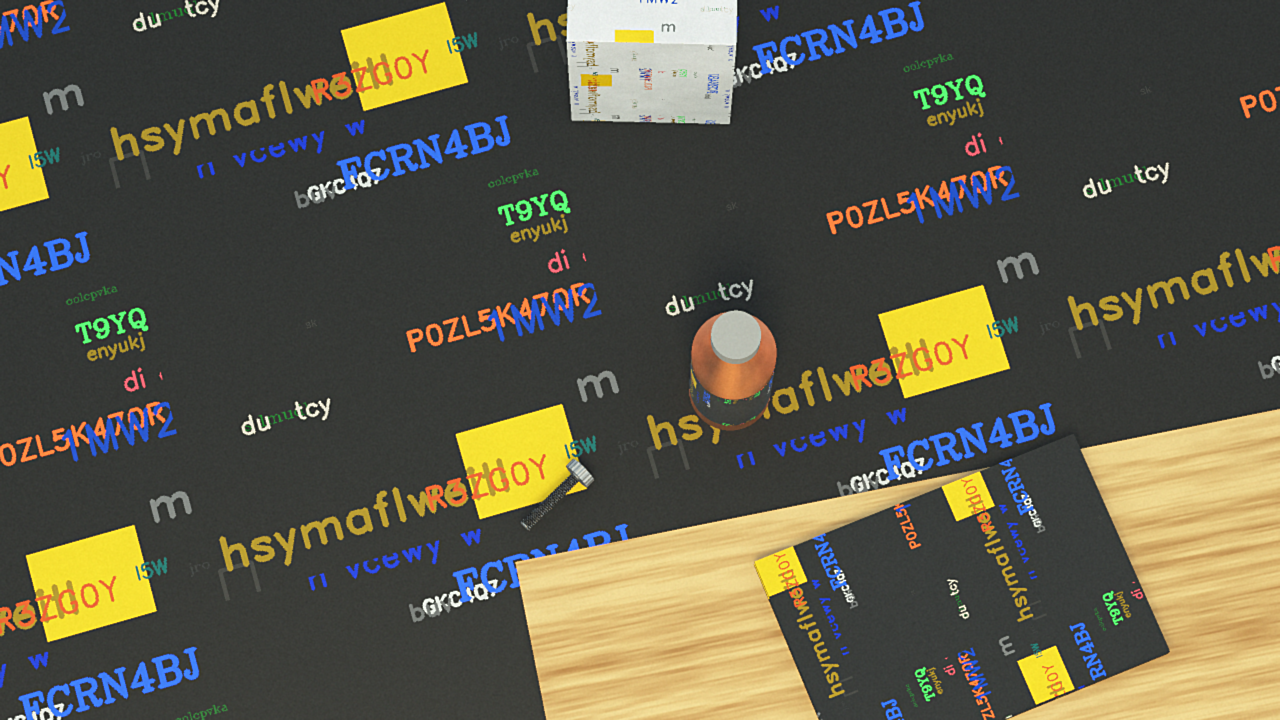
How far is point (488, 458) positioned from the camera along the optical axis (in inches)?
87.21

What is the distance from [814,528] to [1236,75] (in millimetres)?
412

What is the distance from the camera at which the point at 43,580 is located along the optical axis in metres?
2.197

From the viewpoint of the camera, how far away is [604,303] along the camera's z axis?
2.239 metres

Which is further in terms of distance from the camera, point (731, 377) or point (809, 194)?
point (809, 194)

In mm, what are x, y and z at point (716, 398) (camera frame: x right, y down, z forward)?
(47, 24, 2139)

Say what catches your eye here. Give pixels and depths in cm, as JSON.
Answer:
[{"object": "bolt", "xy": [559, 492], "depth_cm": 219.7}]

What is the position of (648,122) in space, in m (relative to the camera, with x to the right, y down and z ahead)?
(0.006, -0.155, 2.267)

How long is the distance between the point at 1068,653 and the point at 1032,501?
0.325ft

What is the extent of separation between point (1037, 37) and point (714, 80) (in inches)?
9.47

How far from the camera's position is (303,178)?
225.8cm

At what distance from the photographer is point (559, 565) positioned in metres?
2.198

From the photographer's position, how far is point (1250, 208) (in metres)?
2.254

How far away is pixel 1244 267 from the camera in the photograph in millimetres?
2244

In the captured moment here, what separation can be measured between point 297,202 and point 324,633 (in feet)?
0.931

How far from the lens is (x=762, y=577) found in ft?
7.170
